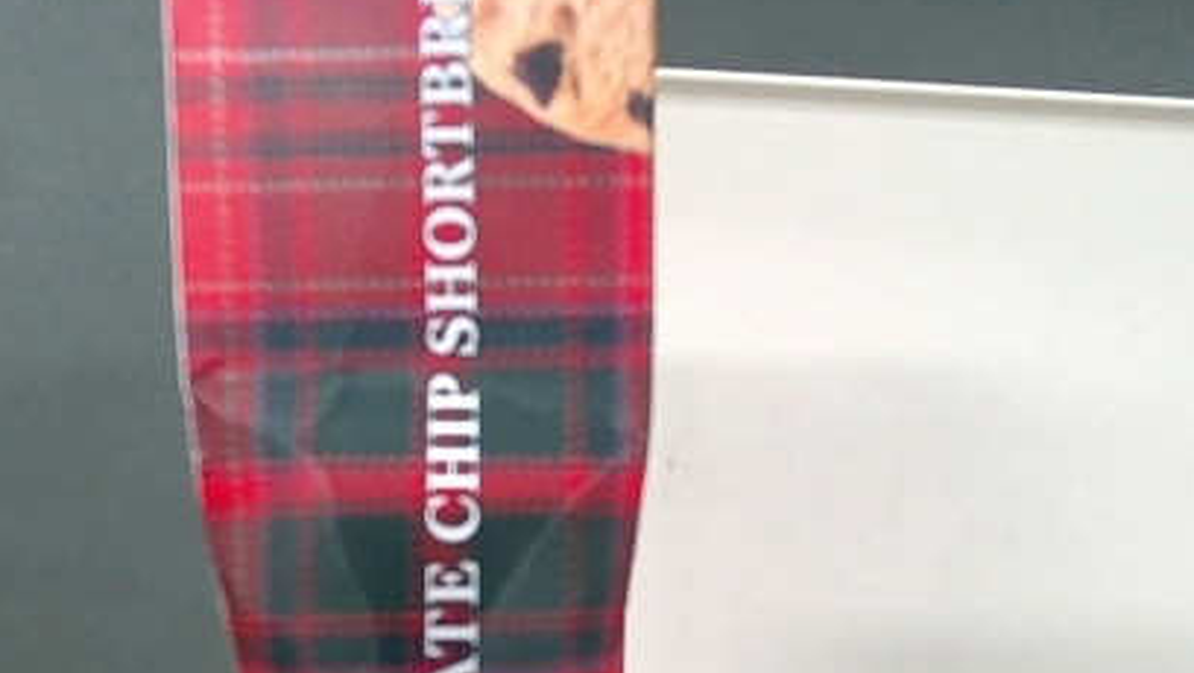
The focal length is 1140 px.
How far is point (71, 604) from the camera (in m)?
0.387
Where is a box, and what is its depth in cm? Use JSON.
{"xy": [422, 390], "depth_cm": 7.7}
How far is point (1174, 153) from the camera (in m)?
0.397
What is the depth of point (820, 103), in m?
0.389
